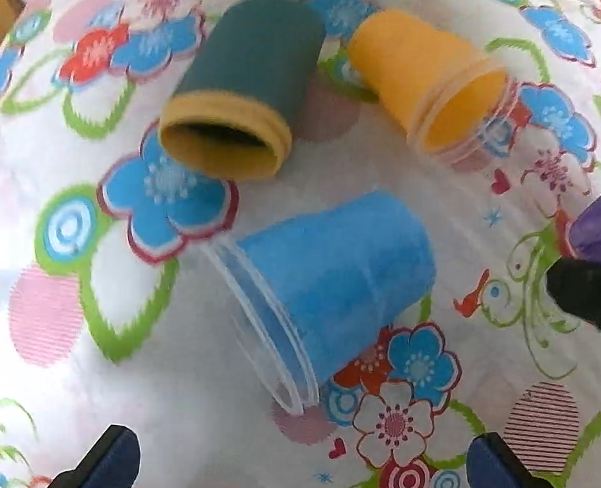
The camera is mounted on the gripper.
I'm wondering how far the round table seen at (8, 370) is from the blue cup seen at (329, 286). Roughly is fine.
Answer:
19 cm
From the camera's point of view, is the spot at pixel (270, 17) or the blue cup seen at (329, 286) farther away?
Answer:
the spot at pixel (270, 17)
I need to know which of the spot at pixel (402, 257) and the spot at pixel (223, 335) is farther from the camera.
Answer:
the spot at pixel (223, 335)
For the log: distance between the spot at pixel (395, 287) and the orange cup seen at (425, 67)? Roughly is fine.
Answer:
11 cm
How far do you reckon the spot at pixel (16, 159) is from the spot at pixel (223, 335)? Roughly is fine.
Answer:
20 cm
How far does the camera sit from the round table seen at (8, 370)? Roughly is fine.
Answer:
18 cm
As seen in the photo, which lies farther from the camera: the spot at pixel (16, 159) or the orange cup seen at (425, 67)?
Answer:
the spot at pixel (16, 159)
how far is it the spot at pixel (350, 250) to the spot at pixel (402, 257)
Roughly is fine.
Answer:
2 cm
